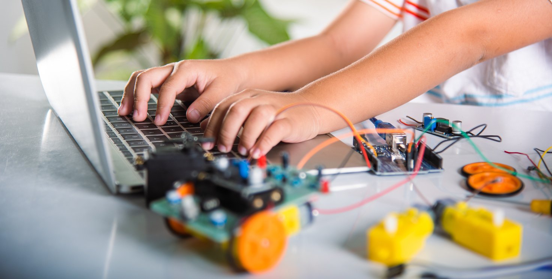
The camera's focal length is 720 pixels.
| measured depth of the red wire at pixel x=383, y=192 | 24.4 in. |
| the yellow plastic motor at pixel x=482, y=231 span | 2.4 in. |
